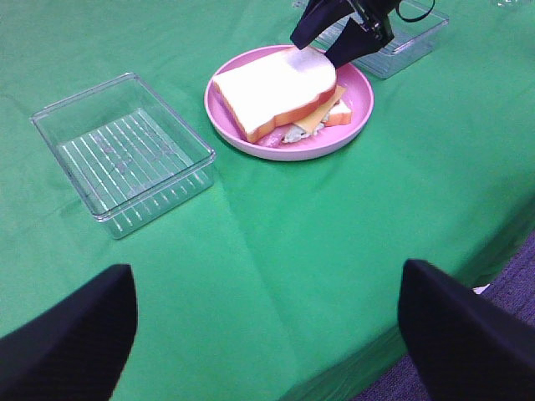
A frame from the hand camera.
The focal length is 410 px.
tool tip to the slice near <273, 91> along axis (inches): 16
the plate near <331, 138> distance from fingertips (inches): 16
left or right the slice near <273, 91>: right
